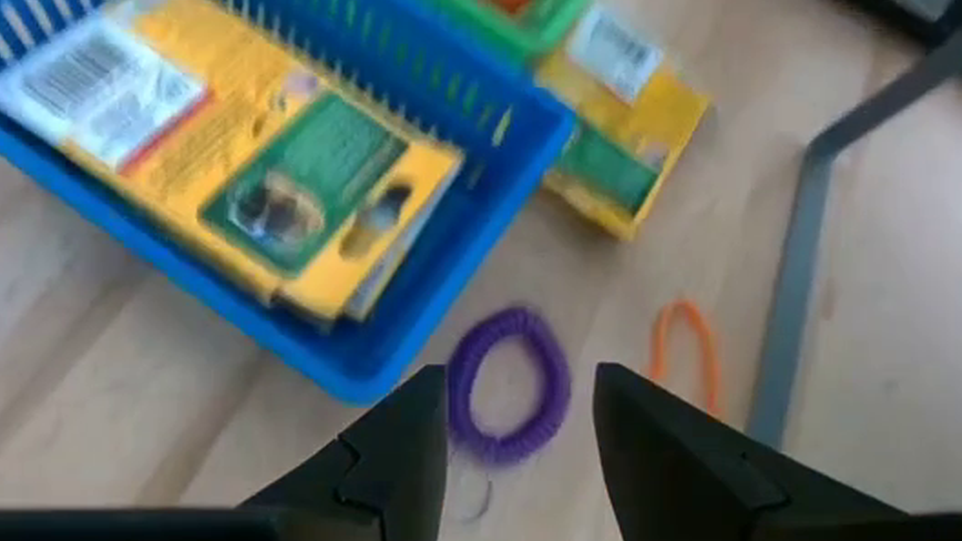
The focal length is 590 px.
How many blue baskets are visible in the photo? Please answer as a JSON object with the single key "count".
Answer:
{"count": 1}
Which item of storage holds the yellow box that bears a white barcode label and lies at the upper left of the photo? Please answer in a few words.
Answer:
The blue plastic basket
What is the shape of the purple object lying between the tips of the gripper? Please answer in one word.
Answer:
Ring
In the photo, does the yellow packet at <624, 130> appear to the left of the hand?
Answer:
no
